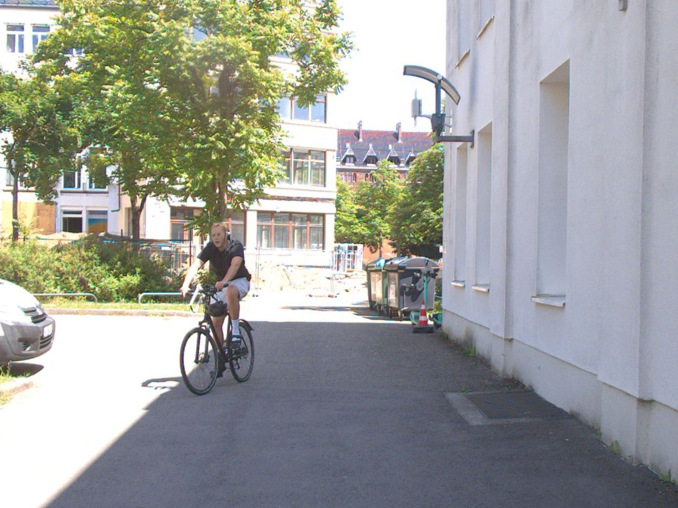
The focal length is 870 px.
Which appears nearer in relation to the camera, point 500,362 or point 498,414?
point 498,414

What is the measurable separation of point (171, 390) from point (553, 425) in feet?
14.5

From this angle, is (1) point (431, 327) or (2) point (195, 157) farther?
(2) point (195, 157)

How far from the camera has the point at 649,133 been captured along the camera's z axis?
19.7 feet

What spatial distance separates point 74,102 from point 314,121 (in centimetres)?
3291

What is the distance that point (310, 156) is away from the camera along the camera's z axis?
5961 cm

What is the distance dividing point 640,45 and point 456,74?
9.52 meters

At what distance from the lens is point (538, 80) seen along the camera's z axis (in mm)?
9524

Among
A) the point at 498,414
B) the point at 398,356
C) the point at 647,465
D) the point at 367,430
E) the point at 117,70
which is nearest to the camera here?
the point at 647,465

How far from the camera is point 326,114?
6003 cm

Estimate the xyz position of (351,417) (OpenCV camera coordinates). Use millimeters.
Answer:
(116, 1478, 8178)

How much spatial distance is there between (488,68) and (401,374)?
4.52 meters

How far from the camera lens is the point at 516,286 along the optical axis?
1050cm

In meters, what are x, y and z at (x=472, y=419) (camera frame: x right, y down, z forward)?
(1.25, 1.48, 8.02)

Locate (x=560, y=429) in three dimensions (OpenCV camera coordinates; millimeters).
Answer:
(1920, 1444, 7390)

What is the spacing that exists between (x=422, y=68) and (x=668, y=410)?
848 cm

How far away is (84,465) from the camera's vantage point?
6501 mm

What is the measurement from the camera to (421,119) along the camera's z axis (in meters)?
15.9

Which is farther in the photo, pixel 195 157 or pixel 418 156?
pixel 418 156

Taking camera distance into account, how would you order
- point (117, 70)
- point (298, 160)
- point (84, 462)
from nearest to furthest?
1. point (84, 462)
2. point (117, 70)
3. point (298, 160)

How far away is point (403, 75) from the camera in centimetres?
1382

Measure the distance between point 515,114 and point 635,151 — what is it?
14.1ft

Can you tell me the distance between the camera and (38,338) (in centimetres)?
1073
